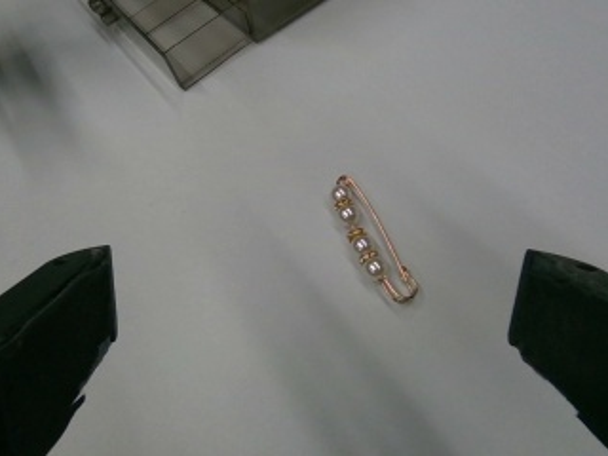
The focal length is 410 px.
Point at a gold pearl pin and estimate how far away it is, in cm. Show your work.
Pixel: (346, 189)
Edge pixels: (336, 184), (405, 301)
Size in pixels = sqrt((405 - 336)**2 + (301 - 184)**2) = 136 px
Physical size ~ 7.0 cm
Distance = focal length * physical size / size in pixels = 410 * 7.0 / 136 = 21.1 cm
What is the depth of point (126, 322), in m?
0.213
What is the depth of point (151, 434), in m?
0.184
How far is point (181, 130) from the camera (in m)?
0.272
